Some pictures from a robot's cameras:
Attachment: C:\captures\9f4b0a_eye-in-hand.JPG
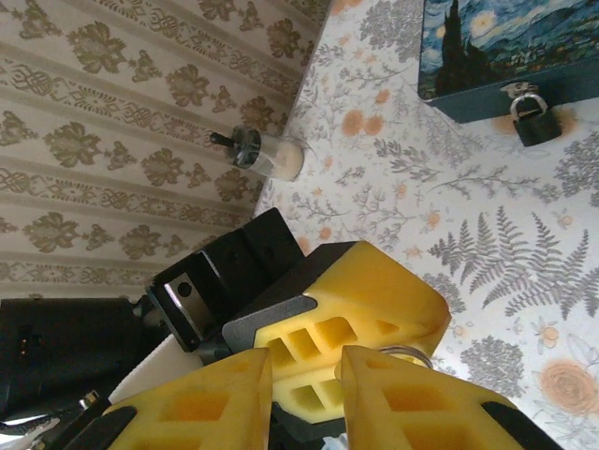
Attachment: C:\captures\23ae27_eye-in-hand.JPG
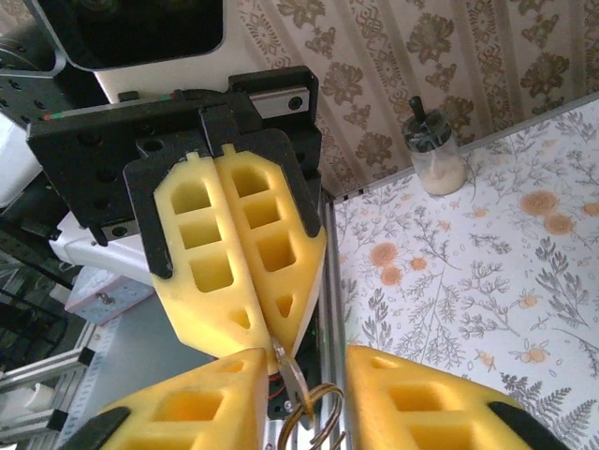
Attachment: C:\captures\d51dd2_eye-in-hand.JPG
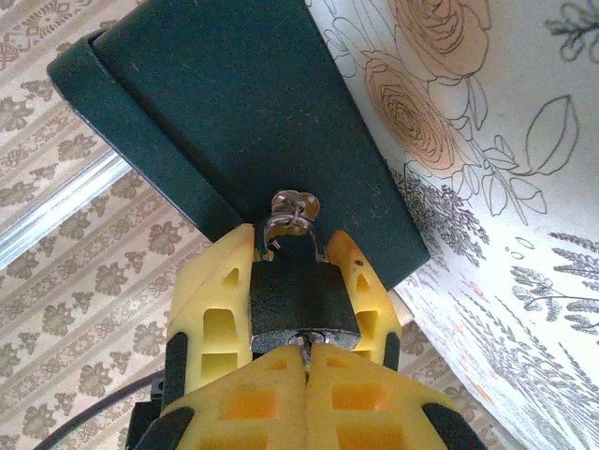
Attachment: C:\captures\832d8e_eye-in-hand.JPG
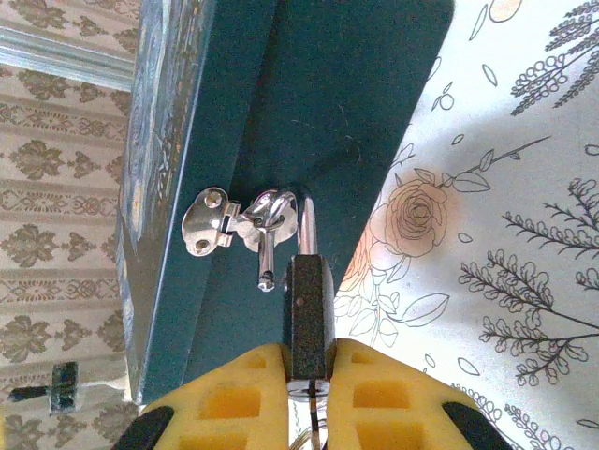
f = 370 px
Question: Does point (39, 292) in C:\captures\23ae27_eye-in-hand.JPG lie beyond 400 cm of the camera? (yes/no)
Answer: no

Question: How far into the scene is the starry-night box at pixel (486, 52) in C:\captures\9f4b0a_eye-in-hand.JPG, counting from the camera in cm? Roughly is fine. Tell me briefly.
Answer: Maybe 32 cm.

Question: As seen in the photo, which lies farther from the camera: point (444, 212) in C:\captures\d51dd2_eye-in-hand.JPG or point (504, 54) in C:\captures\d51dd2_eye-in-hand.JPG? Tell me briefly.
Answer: Point (444, 212) in C:\captures\d51dd2_eye-in-hand.JPG, by depth.

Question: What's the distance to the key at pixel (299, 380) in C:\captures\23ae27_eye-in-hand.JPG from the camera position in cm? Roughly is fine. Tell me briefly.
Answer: Looks like 8 cm.

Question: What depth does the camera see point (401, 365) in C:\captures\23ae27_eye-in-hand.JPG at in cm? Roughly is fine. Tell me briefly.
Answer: Depth: 8 cm.

